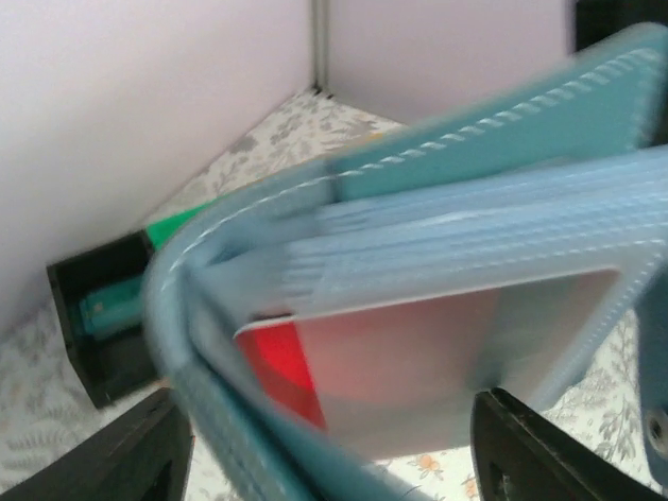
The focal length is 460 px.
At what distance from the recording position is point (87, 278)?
0.559 meters

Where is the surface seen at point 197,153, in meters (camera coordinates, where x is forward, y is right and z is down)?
(0.732, -0.221, -0.156)

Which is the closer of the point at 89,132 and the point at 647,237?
the point at 647,237

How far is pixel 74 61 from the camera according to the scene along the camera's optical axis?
1.617 ft

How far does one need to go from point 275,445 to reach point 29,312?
0.627 m

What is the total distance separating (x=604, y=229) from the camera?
0.070m

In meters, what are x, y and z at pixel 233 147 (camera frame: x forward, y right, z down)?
(0.802, -0.178, -0.181)

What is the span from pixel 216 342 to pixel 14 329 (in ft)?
2.043

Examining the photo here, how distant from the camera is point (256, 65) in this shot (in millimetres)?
770

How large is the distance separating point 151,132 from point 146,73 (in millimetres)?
81

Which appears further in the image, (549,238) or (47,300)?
(47,300)

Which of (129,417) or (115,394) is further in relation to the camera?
(115,394)

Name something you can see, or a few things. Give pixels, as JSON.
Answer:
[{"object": "black bin", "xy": [117, 368]}, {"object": "green bin", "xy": [175, 220]}]

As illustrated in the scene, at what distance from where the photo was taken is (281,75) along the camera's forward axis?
851 millimetres

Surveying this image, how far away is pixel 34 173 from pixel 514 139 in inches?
22.62

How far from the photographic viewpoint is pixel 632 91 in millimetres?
71

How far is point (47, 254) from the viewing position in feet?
1.849

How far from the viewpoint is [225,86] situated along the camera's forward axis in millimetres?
727
